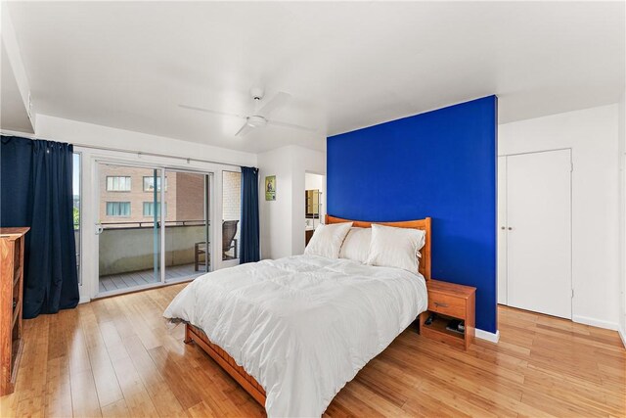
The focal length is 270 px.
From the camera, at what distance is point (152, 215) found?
14.3ft

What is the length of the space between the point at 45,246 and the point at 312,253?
3151 mm

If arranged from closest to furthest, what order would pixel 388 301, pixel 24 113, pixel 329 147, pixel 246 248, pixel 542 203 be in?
pixel 388 301
pixel 24 113
pixel 542 203
pixel 329 147
pixel 246 248

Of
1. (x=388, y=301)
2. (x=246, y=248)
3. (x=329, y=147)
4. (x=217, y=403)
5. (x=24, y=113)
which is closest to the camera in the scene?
(x=217, y=403)

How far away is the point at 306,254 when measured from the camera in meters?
3.47

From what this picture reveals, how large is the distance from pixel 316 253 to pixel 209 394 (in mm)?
1882

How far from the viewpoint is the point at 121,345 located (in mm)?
2467

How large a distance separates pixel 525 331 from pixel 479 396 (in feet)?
4.83

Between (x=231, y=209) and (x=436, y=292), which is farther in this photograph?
(x=231, y=209)

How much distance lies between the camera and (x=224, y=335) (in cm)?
187

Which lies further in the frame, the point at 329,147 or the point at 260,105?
the point at 329,147

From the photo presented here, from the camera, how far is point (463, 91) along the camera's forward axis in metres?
2.59

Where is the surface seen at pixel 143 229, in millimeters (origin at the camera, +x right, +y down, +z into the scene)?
(-2764, 334, 4363)

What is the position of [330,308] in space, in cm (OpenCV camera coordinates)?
(11, 64, 172)

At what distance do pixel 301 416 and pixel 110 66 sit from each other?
9.31ft

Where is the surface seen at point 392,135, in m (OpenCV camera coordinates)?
(1.04, -0.95, 3.48)

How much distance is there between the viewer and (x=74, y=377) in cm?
199

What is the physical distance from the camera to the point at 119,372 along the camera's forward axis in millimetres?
2057

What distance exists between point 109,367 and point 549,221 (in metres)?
4.70

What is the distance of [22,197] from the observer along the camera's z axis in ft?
10.2

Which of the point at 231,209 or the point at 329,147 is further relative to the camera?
the point at 231,209

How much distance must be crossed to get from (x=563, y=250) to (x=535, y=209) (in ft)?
1.78

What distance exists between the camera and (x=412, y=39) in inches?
70.9
